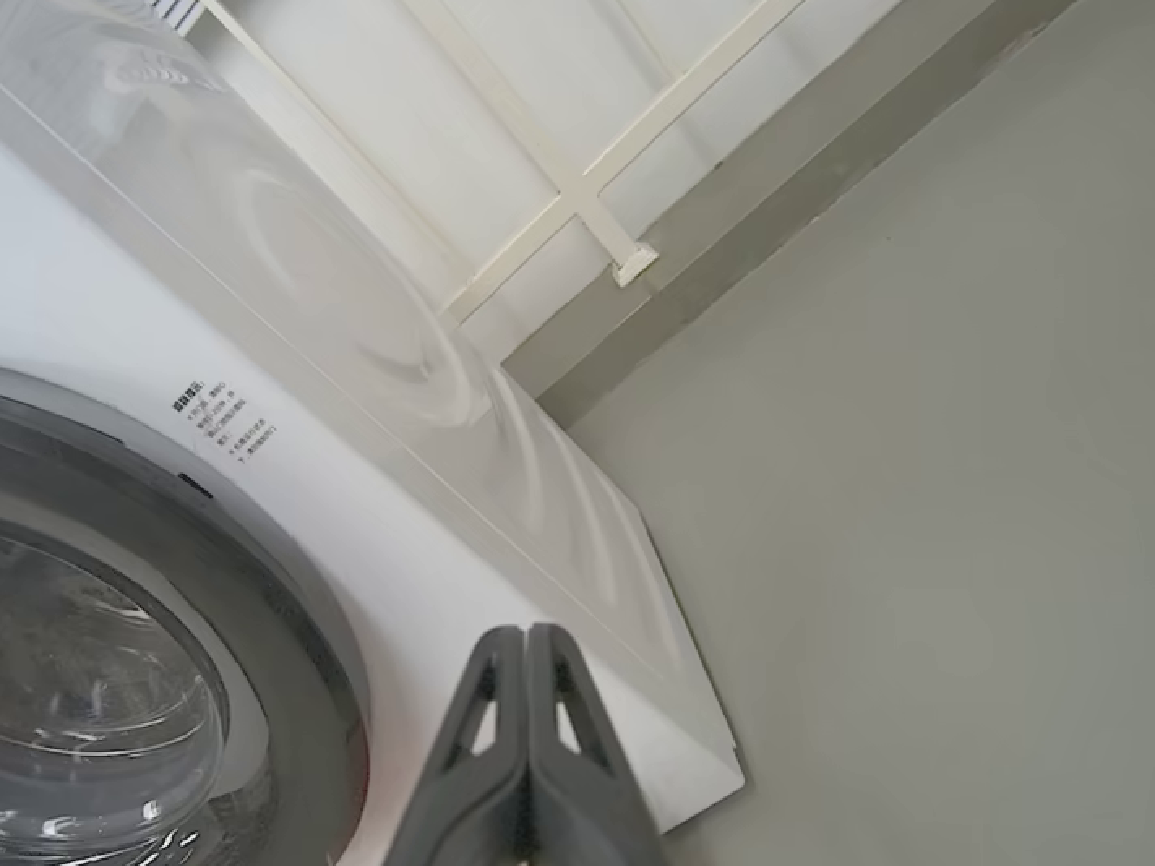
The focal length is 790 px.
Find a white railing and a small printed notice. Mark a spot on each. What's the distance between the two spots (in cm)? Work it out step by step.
White railing: at (583, 182), depth ≈ 109.0 cm
Small printed notice: at (214, 404), depth ≈ 41.0 cm
Gap in the image plane ≈ 48.9 cm
Depth gap = 109.0 - 41.0 = 68.0 cm
Total distance = sqrt(gap in the image plane^2 + depth gap^2) = sqrt(48.9^2 + 68.0^2) = 83.8 cm
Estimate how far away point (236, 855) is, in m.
0.55
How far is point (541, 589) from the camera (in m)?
0.50
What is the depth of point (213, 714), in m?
0.55
